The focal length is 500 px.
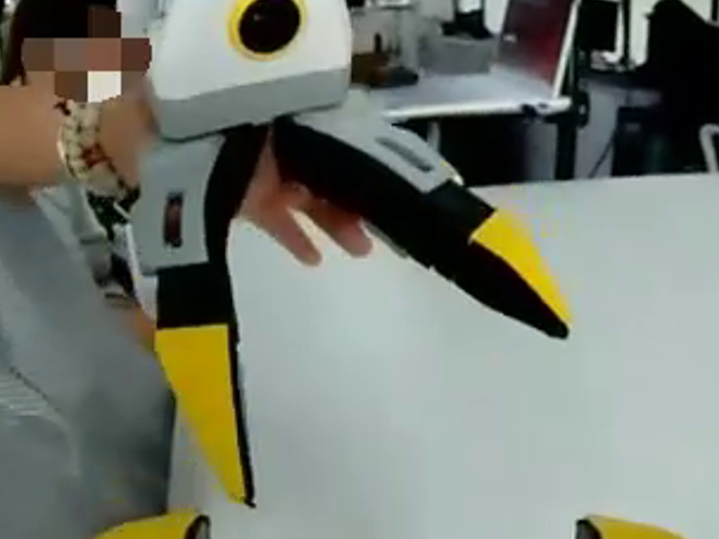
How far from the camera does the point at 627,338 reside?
0.347 m

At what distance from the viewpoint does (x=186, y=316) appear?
0.451ft

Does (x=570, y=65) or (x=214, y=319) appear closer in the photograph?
(x=214, y=319)

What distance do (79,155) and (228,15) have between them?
13.2 centimetres

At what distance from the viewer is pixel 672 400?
0.927 ft

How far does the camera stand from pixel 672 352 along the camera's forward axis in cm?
32.5

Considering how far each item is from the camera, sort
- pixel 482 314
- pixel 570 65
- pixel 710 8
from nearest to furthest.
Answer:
pixel 482 314, pixel 570 65, pixel 710 8

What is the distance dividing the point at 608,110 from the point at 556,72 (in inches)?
61.36

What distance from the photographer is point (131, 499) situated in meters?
0.253

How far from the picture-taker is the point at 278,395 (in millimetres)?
321

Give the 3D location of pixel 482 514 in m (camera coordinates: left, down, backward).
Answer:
(-0.061, 0.125, -0.229)

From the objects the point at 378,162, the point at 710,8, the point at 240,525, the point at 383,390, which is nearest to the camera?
the point at 378,162

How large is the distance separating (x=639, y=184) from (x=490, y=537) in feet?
2.084

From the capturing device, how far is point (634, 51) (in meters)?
3.278

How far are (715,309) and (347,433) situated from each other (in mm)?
341

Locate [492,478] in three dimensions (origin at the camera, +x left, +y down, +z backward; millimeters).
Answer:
(-71, 113, -249)

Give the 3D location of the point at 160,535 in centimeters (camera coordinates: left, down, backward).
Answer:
(4.2, 5.4, -8.7)

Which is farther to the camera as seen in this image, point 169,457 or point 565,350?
point 565,350

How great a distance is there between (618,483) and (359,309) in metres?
0.240

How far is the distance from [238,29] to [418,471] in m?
0.230

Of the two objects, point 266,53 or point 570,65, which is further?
point 570,65

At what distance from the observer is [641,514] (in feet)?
0.695

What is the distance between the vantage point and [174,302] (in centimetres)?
14.0
